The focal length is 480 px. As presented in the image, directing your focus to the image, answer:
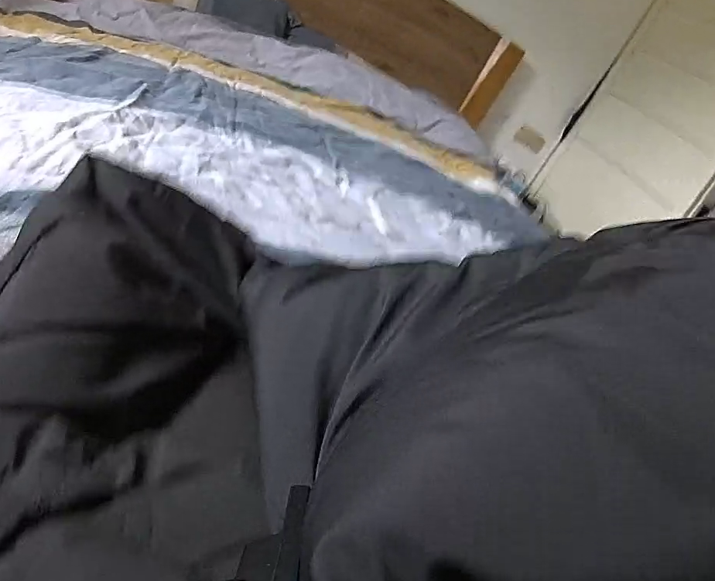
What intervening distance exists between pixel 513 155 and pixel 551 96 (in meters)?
0.35

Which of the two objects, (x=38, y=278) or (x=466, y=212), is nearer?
(x=38, y=278)

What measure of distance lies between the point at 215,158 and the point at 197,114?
0.17 metres

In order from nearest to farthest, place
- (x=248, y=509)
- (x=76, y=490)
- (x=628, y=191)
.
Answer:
(x=76, y=490)
(x=248, y=509)
(x=628, y=191)

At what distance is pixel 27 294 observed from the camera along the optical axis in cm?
17.6

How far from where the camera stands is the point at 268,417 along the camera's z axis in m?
0.19

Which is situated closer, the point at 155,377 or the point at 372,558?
the point at 372,558

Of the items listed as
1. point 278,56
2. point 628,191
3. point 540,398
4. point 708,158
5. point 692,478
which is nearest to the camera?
point 692,478

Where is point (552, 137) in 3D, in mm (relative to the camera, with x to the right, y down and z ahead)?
(932, -770, 2095)

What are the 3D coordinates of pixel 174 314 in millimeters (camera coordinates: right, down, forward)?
(-79, 9, 197)

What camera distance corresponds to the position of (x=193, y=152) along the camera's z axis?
582 mm

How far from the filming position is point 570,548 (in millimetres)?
61

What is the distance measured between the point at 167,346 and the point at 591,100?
2.36 m

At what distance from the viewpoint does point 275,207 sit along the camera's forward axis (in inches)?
21.94

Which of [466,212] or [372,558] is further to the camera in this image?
[466,212]

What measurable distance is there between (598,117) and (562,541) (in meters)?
2.33

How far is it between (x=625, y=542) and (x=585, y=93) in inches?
94.41

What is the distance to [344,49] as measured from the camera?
5.172ft

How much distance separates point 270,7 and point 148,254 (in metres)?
1.50

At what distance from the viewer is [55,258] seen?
0.624 feet

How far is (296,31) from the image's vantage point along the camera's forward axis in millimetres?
1461

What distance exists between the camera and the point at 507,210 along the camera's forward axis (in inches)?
47.35

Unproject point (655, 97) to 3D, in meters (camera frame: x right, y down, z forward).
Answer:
(1.277, -0.903, 1.665)
